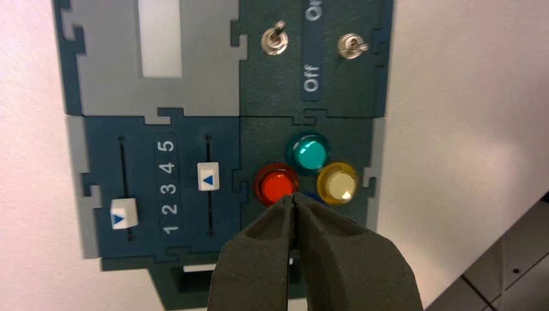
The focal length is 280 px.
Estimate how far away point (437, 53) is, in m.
0.299
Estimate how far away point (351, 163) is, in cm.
21.3
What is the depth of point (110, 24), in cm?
17.1
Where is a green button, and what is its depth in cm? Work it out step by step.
Location: (311, 153)
Edge pixels: (294, 154), (326, 154)
Apparent span = 326 - 294 = 32 px
True span: about 2.3 cm
Depth = focal length * true span / apparent span = 280 * 2.3 / 32 = 20.1 cm
